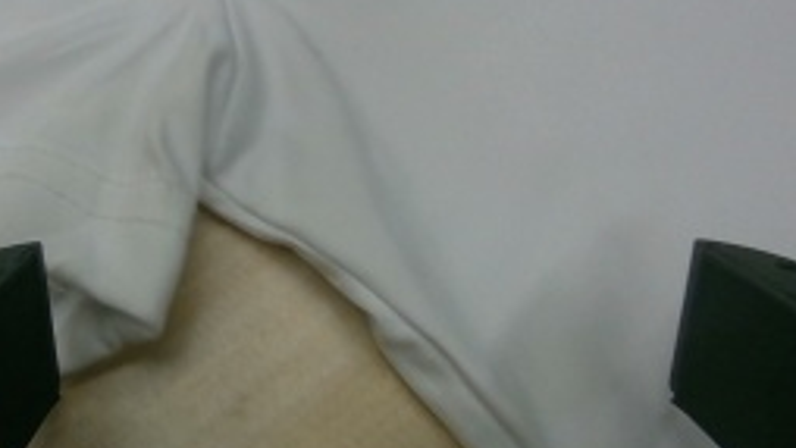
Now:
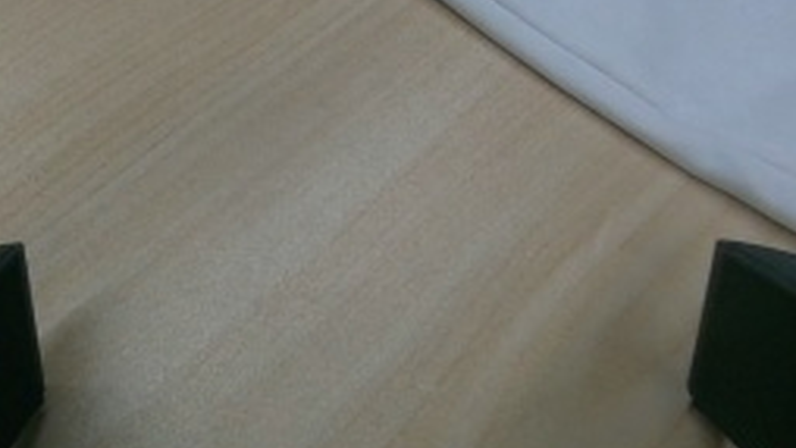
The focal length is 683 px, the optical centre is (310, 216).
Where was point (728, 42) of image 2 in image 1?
out of view
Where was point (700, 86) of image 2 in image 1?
out of view
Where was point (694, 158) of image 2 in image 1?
out of view
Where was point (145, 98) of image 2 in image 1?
out of view
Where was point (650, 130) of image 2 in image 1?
out of view
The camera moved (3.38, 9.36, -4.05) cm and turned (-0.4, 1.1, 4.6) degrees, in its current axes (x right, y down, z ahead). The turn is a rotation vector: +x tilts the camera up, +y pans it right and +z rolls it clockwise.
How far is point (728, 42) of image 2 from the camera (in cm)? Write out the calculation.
Match in image 1: out of view, so can't triangulate
Depth by eye ~ 13.0 cm
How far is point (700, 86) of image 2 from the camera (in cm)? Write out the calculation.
Match in image 1: out of view, so can't triangulate
Depth by eye ~ 12.6 cm
